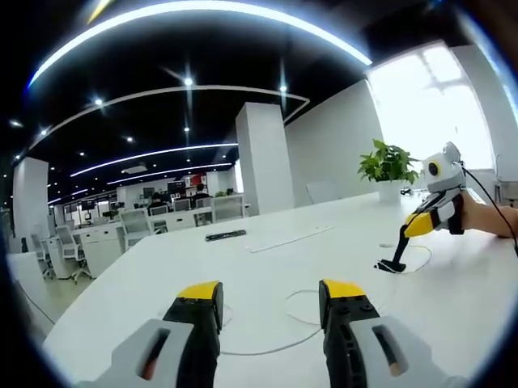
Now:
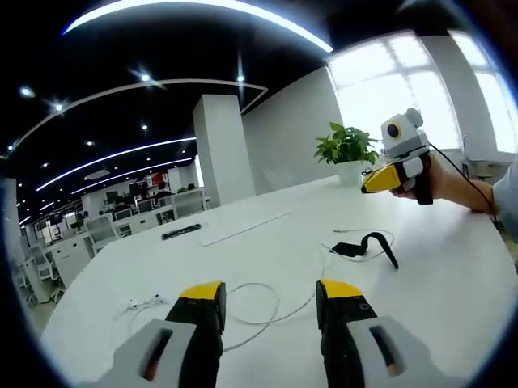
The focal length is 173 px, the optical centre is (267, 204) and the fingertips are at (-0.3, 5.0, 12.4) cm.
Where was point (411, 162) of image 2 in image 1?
[445, 207]
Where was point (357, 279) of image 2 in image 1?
[390, 292]
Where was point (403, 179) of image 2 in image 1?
[436, 224]
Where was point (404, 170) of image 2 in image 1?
[438, 217]
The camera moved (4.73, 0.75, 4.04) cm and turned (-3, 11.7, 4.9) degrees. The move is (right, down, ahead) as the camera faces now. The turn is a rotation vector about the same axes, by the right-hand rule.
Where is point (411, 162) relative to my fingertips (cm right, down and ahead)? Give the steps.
Match in image 1: (445, 207)
Lens distortion: too large to triangulate
Depth ≈ 14.9 cm
Right of the camera ≈ 17.4 cm
Down from the camera ≈ -5.1 cm
From the fingertips = (right, down, depth) - fingertips = (17.4, -5.1, 14.9) - (-0.3, 5.0, 12.4) = (17.7, -10.1, 2.5) cm
Between the fingers? no
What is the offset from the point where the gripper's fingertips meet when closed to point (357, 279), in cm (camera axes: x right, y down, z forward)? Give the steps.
Match in image 1: (390, 292)
Lens distortion: too large to triangulate
Depth ≈ 14.5 cm
Right of the camera ≈ 9.1 cm
Down from the camera ≈ 7.6 cm
From the fingertips = (right, down, depth) - fingertips = (9.1, 7.6, 14.5) - (-0.3, 5.0, 12.4) = (9.4, 2.6, 2.1) cm
Between the fingers? no
